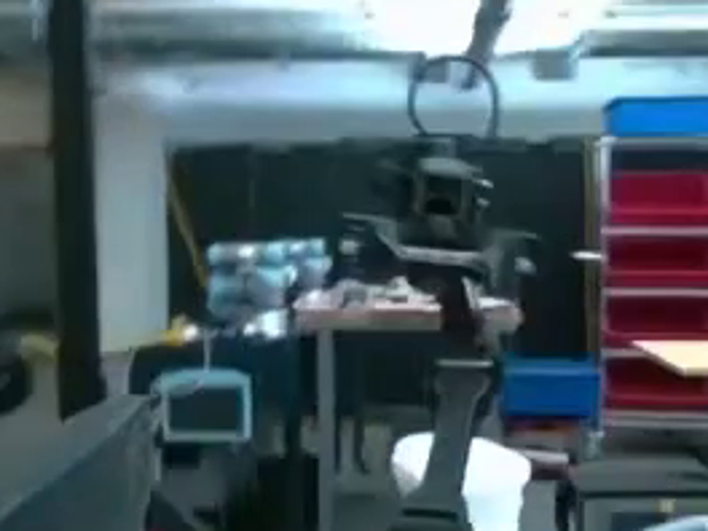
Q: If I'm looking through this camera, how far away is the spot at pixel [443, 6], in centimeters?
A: 529.4 centimeters.
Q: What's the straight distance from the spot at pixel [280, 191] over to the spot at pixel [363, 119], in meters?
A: 0.699 meters.
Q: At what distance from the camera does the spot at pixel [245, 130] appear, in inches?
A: 206.3 inches.
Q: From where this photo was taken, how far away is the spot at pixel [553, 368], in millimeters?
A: 4107 millimeters.
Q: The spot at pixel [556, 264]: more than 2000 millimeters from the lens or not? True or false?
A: True.
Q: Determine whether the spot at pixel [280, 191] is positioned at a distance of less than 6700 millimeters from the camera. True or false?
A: True.
